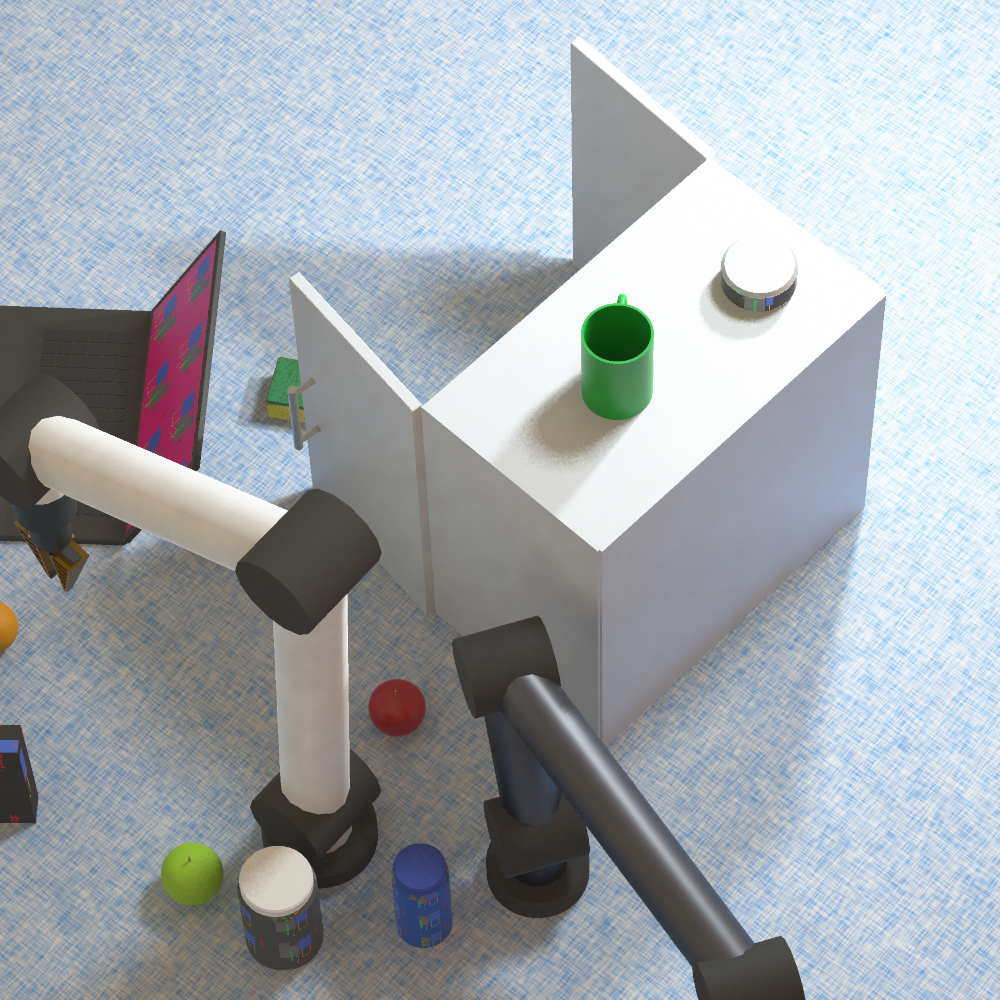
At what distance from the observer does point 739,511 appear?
182.98 inches

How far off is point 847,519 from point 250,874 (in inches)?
34.60

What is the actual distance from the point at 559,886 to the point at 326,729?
1.299ft

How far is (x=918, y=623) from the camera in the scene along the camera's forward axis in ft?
15.98

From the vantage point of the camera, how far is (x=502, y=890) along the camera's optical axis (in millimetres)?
4665

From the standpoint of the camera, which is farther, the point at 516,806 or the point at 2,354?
the point at 2,354

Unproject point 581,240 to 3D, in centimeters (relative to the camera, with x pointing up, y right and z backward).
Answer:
(31.8, 10.0, -508.3)

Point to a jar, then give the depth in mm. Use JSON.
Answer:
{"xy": [280, 908], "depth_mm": 4531}

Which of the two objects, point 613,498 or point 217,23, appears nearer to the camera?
point 613,498

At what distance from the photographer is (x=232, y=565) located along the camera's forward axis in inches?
165.58

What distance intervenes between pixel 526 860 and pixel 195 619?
1.846ft

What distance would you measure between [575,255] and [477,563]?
58.5 cm

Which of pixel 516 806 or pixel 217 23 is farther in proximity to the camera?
pixel 217 23

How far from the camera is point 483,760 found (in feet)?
15.71

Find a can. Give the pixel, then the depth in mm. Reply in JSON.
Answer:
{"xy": [759, 273], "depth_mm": 4550}

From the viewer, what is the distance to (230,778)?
478.5 centimetres

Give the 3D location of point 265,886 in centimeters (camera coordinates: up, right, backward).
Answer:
(-42.4, -25.7, -454.6)

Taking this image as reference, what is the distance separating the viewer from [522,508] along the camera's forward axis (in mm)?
4487

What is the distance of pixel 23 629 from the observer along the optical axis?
4894mm
